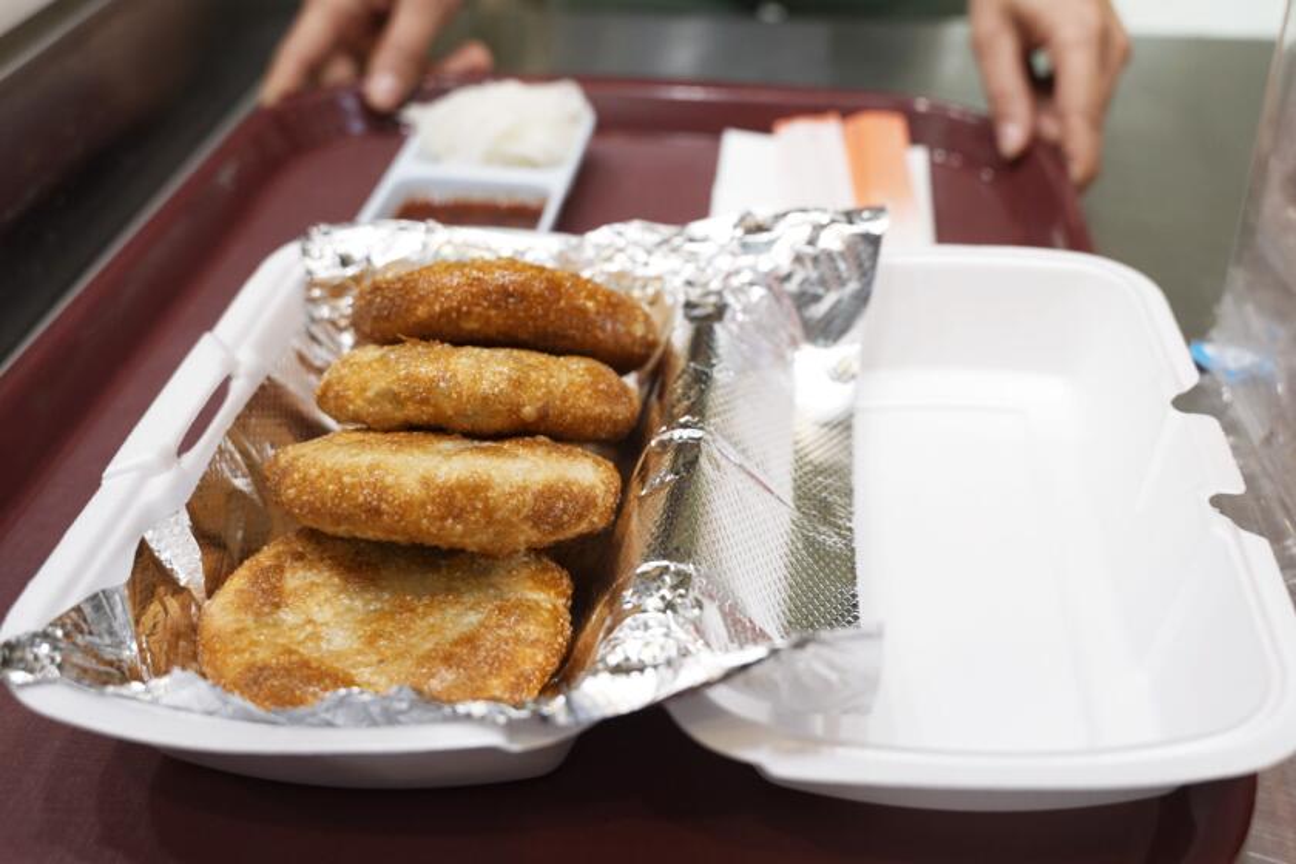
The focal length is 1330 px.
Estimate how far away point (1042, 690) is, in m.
0.37
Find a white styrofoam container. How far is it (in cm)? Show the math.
Position in the image: (474, 179)
Edge pixels: (369, 195), (579, 167)
Span in the image = √((579 − 369)² + (195 − 167)²) = 212 px
True span ≈ 8.3 cm
Depth = focal length × true span ÷ span in the image = 1330 × 8.3 ÷ 212 = 52.1 cm
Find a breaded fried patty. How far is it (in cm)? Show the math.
Position in the image: (383, 624)
Edge pixels: (201, 624), (568, 621)
Span in the image = √((568 − 201)² + (624 − 621)²) = 367 px
True span ≈ 9.5 cm
Depth = focal length × true span ÷ span in the image = 1330 × 9.5 ÷ 367 = 34.4 cm
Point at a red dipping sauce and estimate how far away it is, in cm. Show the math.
Position in the image: (474, 212)
Edge pixels: (398, 209), (540, 213)
Span in the image = √((540 − 398)² + (213 − 209)²) = 142 px
True span ≈ 5.5 cm
Depth = focal length × true span ÷ span in the image = 1330 × 5.5 ÷ 142 = 51.5 cm
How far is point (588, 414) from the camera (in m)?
0.36
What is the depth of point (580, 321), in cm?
38.1
